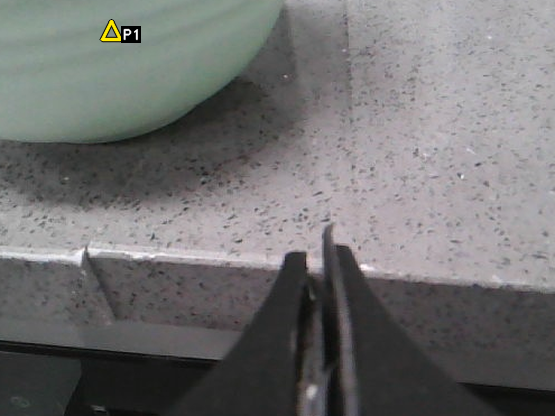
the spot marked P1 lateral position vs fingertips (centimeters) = 6.2 left
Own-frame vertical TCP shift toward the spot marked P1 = up
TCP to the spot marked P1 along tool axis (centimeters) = 6.6
